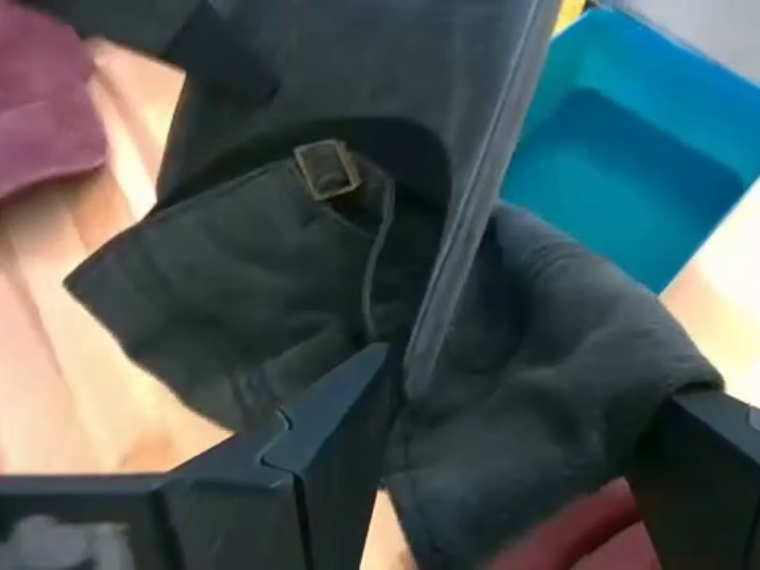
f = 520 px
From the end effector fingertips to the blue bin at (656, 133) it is 39 cm.
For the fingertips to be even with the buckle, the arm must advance 9 cm.
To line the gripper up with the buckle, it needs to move 6 cm to the left.
